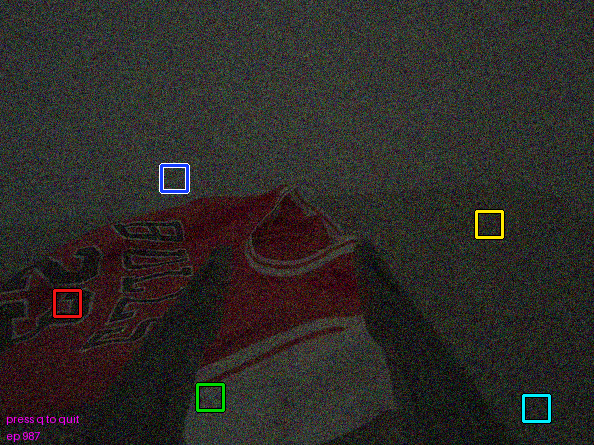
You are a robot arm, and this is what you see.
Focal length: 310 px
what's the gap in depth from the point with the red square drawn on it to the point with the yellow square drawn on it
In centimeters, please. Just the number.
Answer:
10.5
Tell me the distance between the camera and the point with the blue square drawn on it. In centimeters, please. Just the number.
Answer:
66.7
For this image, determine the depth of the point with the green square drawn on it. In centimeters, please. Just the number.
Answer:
18.7
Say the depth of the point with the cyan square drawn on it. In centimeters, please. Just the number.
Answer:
16.6
